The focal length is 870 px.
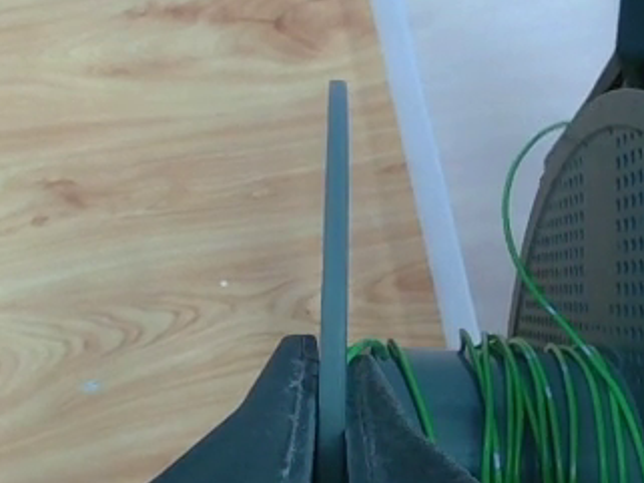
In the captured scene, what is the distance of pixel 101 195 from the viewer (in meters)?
0.465

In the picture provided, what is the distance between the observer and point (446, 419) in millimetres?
162

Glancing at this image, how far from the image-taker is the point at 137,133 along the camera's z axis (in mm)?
481

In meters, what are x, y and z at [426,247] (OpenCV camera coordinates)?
(0.056, 0.003, 0.461)

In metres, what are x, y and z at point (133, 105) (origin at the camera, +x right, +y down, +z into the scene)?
(-0.105, -0.076, 0.488)

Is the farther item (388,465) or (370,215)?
(370,215)

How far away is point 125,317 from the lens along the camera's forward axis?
0.439 meters

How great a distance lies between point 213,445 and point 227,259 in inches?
14.10

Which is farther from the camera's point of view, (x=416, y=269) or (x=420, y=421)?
(x=416, y=269)

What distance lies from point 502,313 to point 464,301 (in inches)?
1.38

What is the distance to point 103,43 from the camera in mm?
503

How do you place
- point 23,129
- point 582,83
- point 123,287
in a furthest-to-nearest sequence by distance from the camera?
1. point 582,83
2. point 23,129
3. point 123,287

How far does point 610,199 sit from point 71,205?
0.340m

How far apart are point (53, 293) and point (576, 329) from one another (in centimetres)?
31.5

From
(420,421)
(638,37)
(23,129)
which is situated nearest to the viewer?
(420,421)

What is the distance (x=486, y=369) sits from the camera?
0.172 meters

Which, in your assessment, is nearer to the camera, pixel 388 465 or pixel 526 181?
pixel 388 465

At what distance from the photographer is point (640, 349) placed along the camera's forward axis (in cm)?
16.0

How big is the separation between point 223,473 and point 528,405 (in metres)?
0.090

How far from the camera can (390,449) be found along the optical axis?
97 mm

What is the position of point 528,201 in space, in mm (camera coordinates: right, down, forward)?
(114, -22, 475)

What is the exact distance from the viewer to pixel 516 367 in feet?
0.563

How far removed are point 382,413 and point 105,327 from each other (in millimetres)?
348
